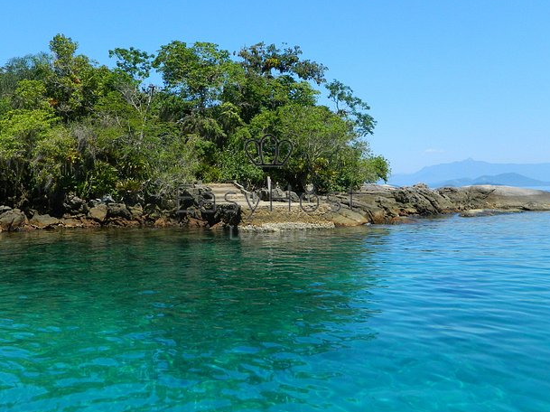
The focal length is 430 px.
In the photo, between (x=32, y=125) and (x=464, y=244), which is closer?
(x=464, y=244)

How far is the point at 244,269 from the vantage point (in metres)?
14.0

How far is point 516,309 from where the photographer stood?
8938 millimetres

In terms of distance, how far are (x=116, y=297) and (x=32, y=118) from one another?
18.7 m

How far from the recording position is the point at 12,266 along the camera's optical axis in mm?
14492

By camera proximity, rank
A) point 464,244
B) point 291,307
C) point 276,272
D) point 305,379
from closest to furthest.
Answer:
point 305,379 < point 291,307 < point 276,272 < point 464,244

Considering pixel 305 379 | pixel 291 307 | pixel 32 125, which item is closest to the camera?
pixel 305 379

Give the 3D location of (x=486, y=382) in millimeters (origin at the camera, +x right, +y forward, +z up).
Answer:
(2770, 5862, -2310)

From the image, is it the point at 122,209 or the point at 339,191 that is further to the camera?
the point at 339,191

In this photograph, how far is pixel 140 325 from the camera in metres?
8.36

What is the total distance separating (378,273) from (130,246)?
37.6 feet

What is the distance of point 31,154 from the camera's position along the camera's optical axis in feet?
81.8

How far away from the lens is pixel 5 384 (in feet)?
19.5

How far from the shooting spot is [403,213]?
3598 centimetres

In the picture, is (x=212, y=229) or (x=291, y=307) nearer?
(x=291, y=307)

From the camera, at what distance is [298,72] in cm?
4561

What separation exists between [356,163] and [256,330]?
1066 inches

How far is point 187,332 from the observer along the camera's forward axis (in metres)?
7.93

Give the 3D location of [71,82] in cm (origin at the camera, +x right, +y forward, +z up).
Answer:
(-1433, 3009, 870)

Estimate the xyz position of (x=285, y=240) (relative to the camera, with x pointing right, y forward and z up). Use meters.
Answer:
(0.52, 21.08, -1.66)

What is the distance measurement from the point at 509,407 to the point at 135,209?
1026 inches

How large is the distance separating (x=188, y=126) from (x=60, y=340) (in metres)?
29.2

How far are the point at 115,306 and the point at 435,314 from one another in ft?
22.2
